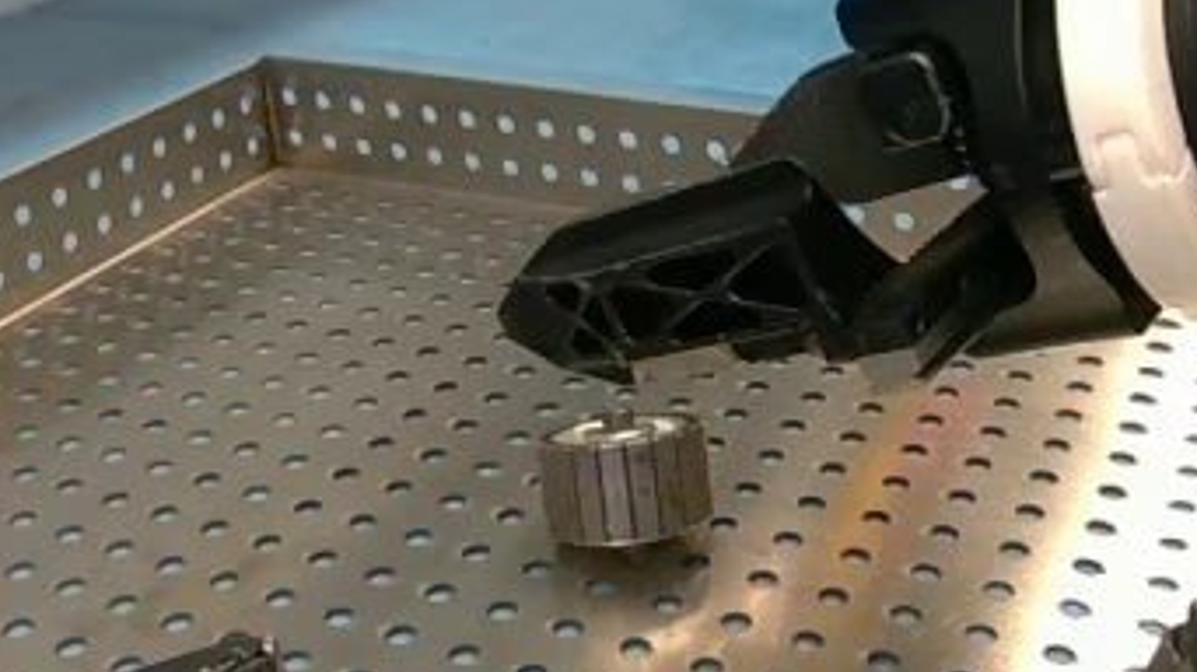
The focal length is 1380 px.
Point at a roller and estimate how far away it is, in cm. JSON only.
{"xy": [621, 481], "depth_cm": 27.3}
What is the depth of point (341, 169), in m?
0.464
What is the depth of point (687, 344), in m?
0.237
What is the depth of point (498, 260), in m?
0.409
